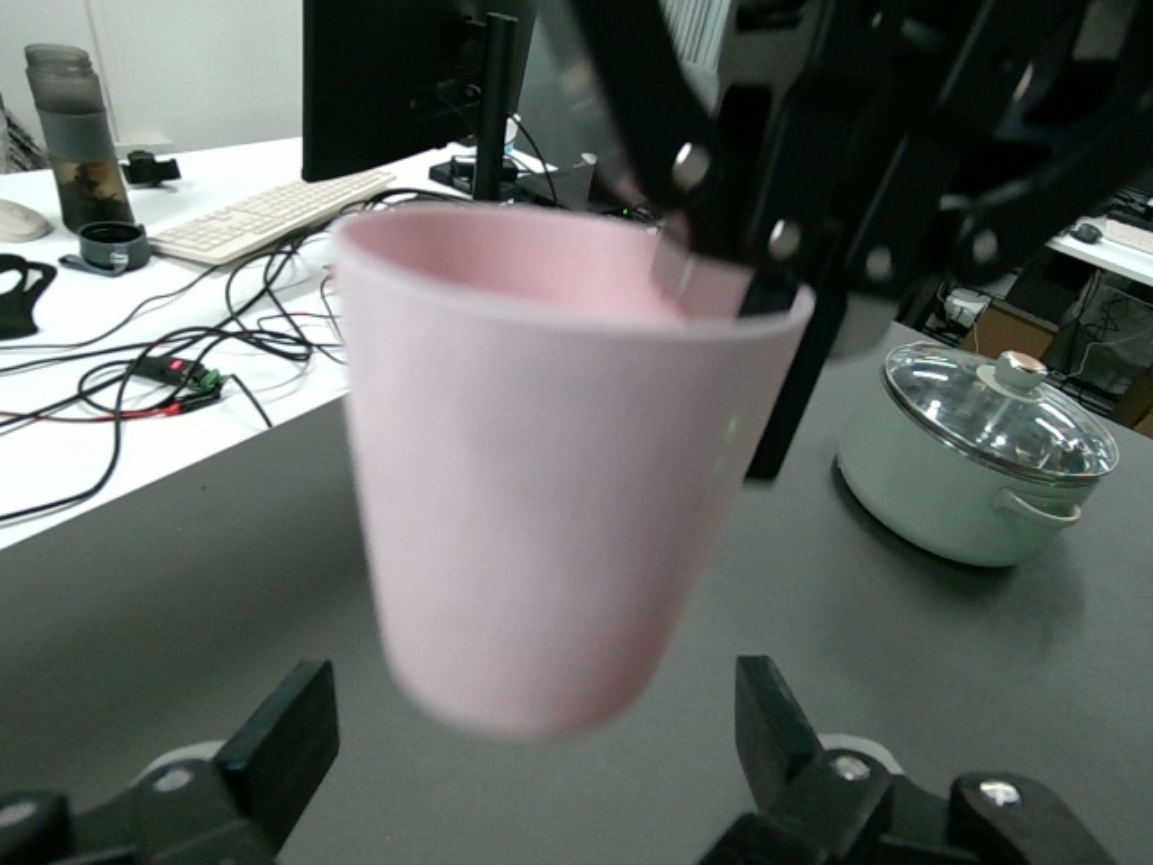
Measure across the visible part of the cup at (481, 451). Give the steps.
Actual size: about 7.8 cm
Edge pixels: (347, 401), (711, 537)
Size in pixels = sqrt((711 - 347)^2 + (537 - 401)^2) = 389 px
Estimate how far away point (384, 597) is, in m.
0.15
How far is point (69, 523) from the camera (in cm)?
55.8
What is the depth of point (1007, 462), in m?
0.63
